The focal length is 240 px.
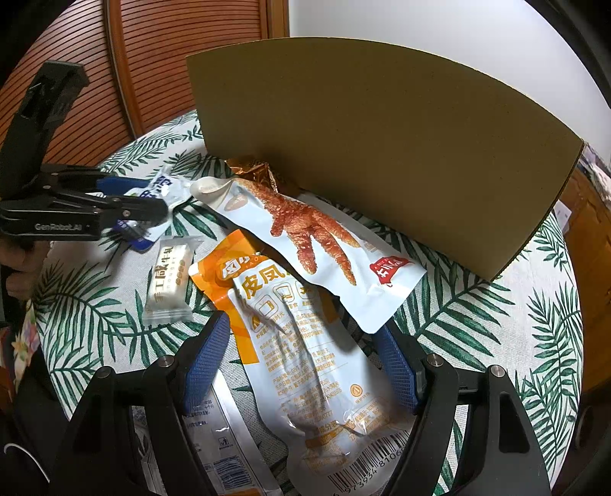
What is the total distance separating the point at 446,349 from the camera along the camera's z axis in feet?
0.348

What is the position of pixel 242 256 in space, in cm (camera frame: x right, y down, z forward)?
(-3.2, 0.2, 13.2)

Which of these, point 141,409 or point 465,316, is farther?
point 465,316

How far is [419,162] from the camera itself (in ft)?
0.372

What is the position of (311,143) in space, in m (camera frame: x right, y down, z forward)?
(0.009, -0.076, 0.151)

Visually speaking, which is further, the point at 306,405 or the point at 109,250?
the point at 109,250

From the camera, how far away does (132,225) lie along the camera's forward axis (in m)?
0.154

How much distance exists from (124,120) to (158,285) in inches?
31.39

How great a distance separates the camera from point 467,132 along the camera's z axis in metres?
0.082

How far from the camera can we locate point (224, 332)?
0.104 metres

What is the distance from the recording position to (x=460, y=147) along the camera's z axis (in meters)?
0.091

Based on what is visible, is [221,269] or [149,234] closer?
[221,269]

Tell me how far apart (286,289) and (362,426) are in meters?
0.075

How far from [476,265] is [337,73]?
0.151 m

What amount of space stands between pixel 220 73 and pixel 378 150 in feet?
0.464

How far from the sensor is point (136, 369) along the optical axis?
0.326 ft

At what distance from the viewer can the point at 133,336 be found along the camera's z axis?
0.367ft

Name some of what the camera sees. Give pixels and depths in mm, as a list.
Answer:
- silver packet [225,435]: 80 mm
- cardboard box [382,145]: 121 mm
- white chicken-foot pouch [309,244]: 125 mm
- gold wrapper [252,170]: 170 mm
- small white nougat packet [168,279]: 122 mm
